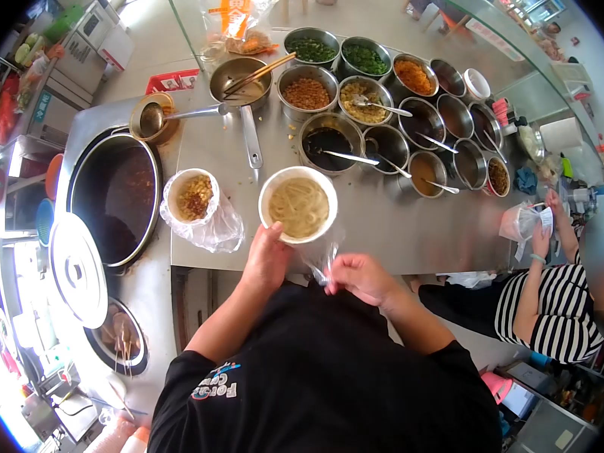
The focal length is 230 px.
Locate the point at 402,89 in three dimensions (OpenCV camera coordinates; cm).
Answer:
(30.0, -41.1, 56.4)

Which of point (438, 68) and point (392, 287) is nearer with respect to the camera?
point (392, 287)

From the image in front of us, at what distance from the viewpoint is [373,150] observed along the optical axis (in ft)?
1.950

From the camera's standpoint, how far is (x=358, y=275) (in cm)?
35.1

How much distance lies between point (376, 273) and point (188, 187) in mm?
433

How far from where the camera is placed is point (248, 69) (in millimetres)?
515

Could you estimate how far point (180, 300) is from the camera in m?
0.785

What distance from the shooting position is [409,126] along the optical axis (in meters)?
0.619

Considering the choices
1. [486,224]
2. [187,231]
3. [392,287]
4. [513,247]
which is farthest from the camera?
[486,224]

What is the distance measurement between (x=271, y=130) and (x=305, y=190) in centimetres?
34.0

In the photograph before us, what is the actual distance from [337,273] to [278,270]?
0.115m

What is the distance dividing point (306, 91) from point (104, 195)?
0.780 meters

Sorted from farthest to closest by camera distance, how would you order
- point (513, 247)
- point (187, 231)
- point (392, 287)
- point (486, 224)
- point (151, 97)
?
point (486, 224)
point (513, 247)
point (151, 97)
point (187, 231)
point (392, 287)

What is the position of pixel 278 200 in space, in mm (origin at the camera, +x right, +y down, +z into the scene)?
(-41, -47, 418)

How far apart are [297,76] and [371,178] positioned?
0.367 metres

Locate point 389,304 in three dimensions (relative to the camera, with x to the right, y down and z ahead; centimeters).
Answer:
(14.7, 13.0, 35.7)

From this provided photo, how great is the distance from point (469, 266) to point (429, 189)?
0.524 metres

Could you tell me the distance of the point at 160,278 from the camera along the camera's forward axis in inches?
22.25

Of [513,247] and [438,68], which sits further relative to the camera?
[513,247]

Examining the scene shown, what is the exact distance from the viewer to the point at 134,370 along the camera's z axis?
55.1 cm

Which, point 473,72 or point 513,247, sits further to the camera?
point 513,247

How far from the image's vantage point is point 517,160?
68.3 cm

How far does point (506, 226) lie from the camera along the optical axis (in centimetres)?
60.8
